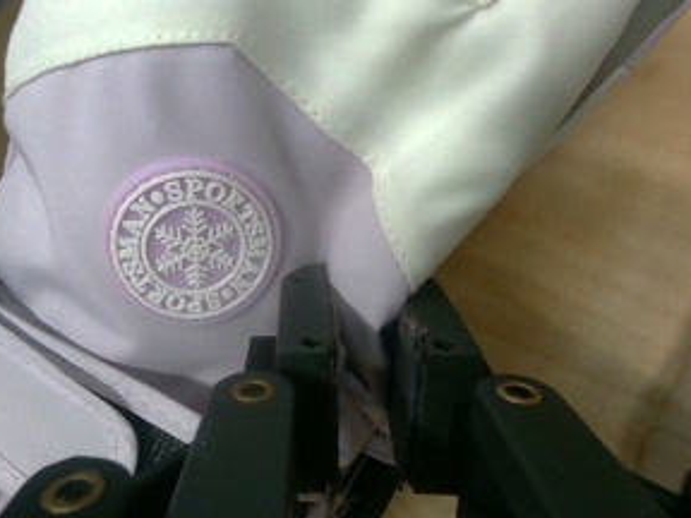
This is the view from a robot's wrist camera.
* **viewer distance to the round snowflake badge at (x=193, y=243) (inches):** 3.3
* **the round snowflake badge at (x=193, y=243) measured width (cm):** 2.5
